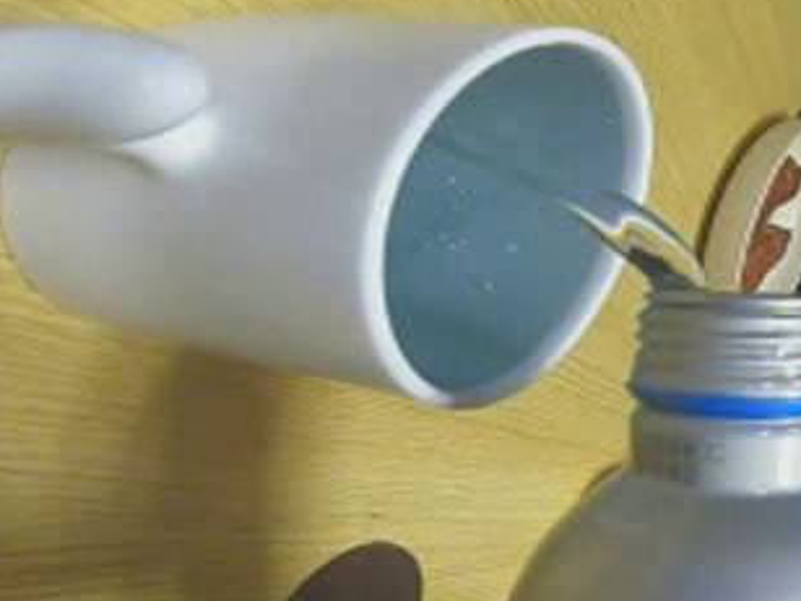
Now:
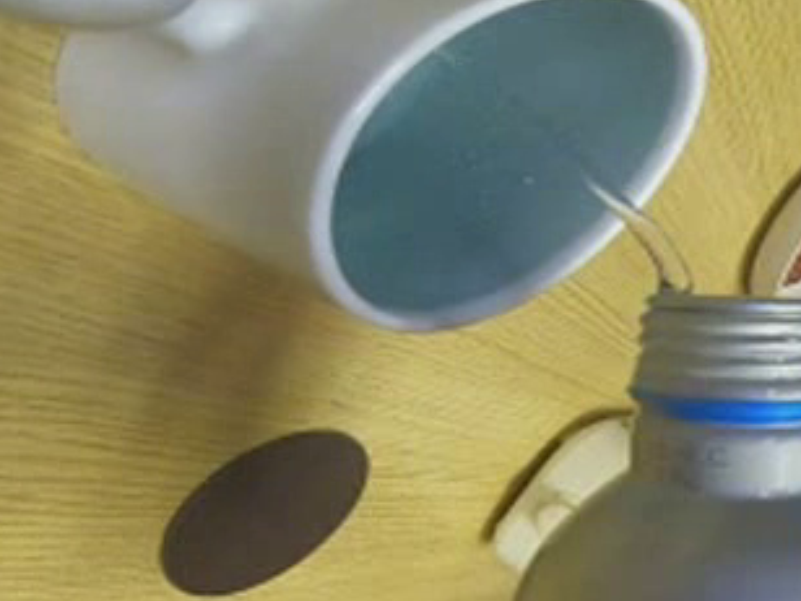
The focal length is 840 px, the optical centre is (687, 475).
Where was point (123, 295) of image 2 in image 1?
[145, 447]
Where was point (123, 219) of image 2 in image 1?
[126, 371]
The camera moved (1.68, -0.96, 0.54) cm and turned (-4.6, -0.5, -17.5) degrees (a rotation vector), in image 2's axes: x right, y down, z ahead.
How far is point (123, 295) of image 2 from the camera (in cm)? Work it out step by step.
In image 1: (145, 447)
Lens distortion: too large to triangulate
Depth ≈ 15.8 cm
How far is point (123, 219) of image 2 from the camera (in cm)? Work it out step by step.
In image 1: (126, 371)
Lens distortion: too large to triangulate
Depth ≈ 14.4 cm
